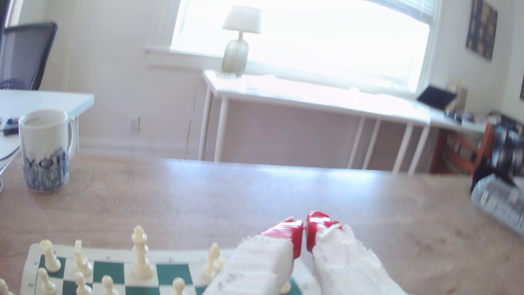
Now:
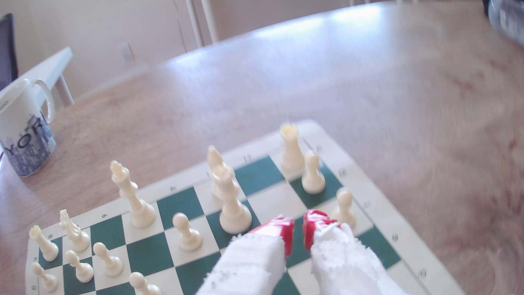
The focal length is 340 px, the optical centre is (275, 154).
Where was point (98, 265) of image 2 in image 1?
[98, 290]
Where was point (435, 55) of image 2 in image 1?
[407, 219]
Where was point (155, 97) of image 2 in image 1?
[167, 185]
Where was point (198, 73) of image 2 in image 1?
[207, 180]
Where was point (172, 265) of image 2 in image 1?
out of view
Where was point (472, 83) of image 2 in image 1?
[431, 246]
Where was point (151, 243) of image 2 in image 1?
[146, 291]
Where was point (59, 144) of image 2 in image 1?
[73, 182]
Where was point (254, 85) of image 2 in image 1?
[252, 207]
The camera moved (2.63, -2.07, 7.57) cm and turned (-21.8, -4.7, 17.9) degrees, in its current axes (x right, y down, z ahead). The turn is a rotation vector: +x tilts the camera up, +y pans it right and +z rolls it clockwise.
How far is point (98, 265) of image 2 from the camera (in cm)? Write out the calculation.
In image 1: (98, 290)
Lens distortion: too large to triangulate
Depth ≈ 21.9 cm
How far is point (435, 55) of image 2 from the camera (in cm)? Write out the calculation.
In image 1: (407, 219)
Lens distortion: too large to triangulate
Depth ≈ 42.1 cm
